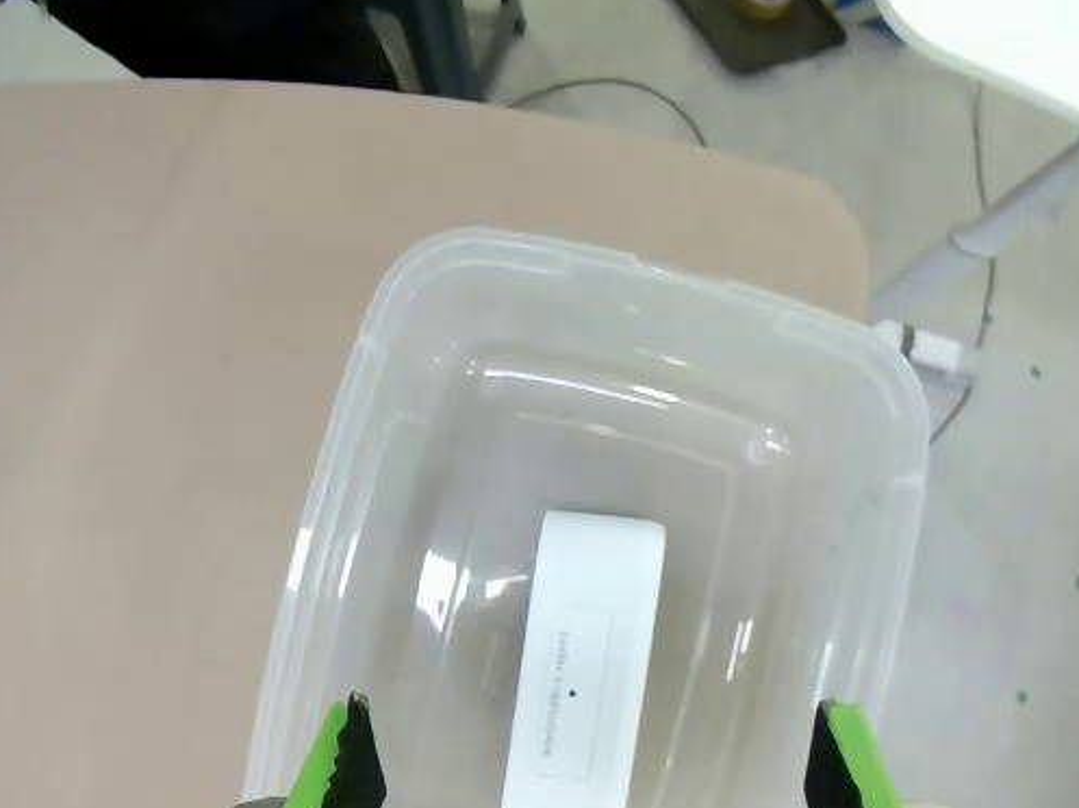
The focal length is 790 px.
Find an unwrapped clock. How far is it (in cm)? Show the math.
Pixel: (582, 683)
Opposite edges: (520, 675), (643, 692)
Size in pixels = sqrt((643 - 520)^2 + (692 - 675)^2) = 124 px
True size ≈ 4.5 cm
Depth = focal length * true size / size in pixels = 790 * 4.5 / 124 = 28.7 cm
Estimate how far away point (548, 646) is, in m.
0.28
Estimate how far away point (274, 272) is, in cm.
37.2
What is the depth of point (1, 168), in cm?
37.6
